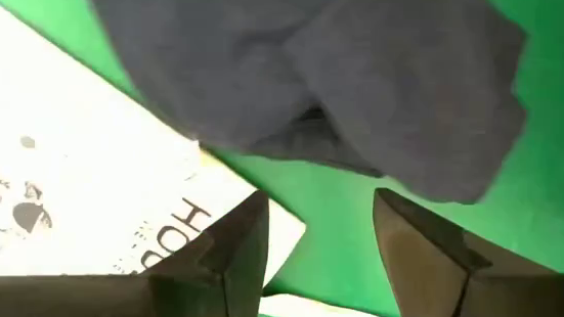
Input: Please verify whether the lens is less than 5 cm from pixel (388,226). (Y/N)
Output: N
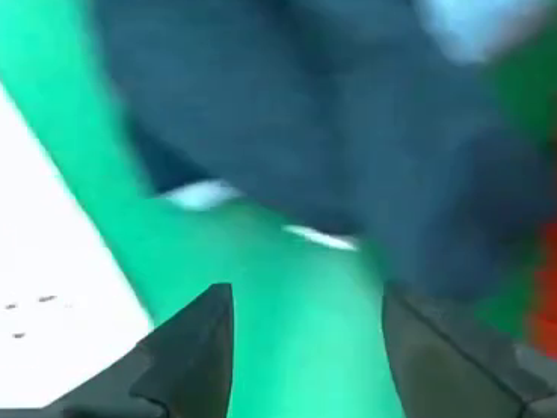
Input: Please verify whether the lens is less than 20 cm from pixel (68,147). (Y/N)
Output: N
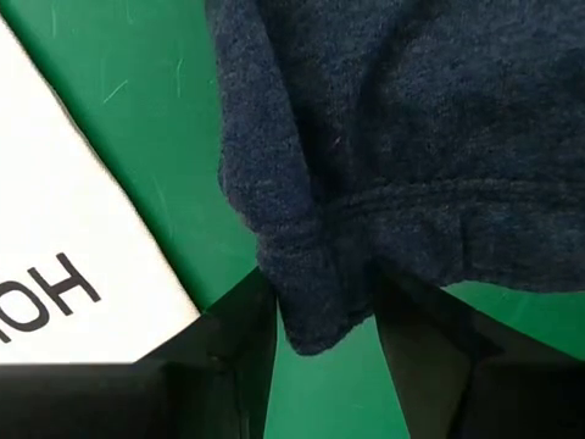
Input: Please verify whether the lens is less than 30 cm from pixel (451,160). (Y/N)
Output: Y
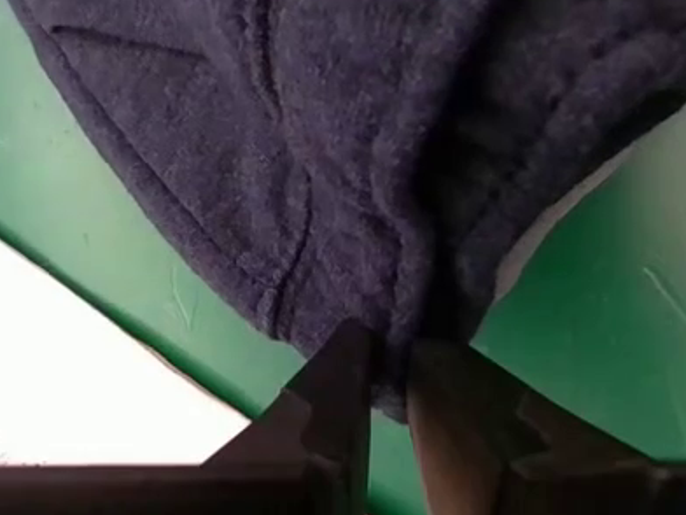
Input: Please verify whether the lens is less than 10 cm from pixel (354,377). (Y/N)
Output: Y
